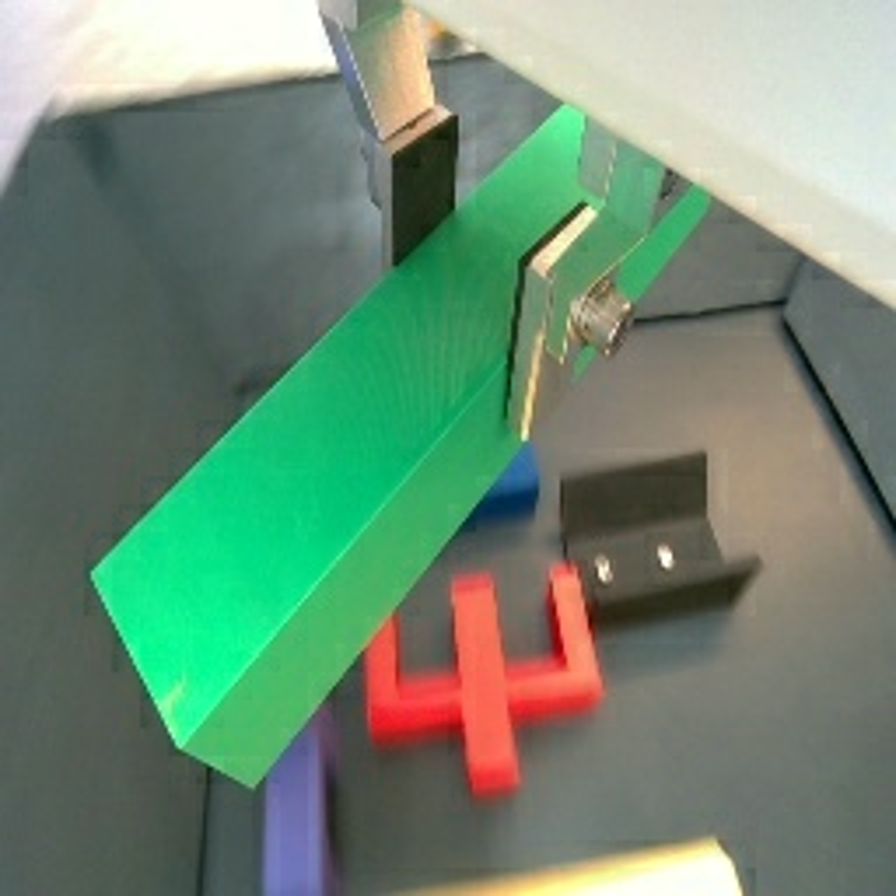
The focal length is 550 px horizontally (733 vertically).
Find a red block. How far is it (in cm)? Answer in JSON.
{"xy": [481, 701], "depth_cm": 36.0}
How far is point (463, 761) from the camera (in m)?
0.371
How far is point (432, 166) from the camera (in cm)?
14.8
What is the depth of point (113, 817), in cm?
31.7
